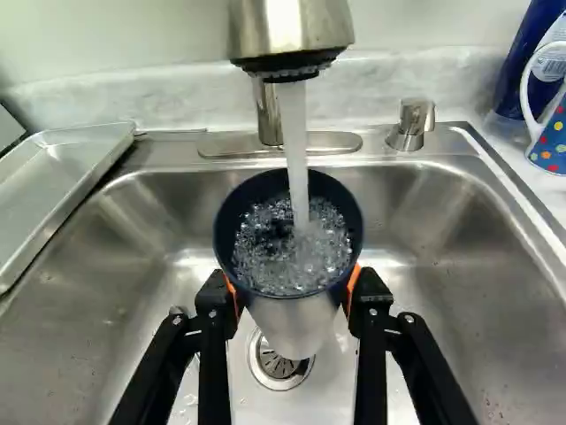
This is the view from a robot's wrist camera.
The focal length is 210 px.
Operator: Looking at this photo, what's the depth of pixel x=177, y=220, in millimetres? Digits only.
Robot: 383
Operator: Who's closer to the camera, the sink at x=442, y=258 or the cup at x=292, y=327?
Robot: cup
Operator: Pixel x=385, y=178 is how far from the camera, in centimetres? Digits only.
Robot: 31.3
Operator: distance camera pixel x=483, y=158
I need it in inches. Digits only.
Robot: 11.4
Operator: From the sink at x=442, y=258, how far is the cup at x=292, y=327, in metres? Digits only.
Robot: 0.330
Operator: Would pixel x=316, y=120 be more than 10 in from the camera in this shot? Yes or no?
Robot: yes
